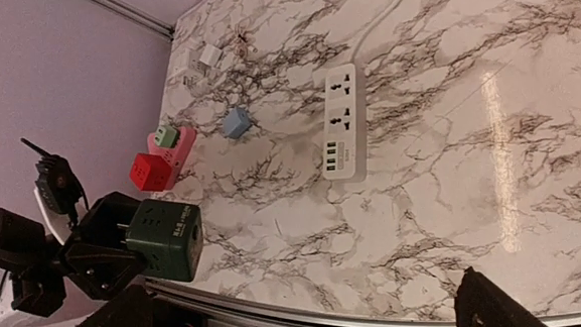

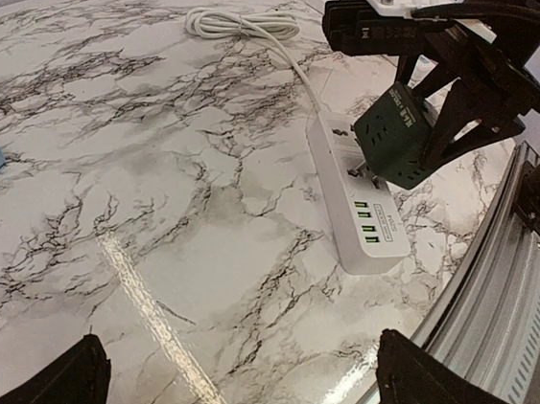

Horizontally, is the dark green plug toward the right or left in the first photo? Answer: Left.
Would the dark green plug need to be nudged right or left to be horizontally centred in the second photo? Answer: Left.
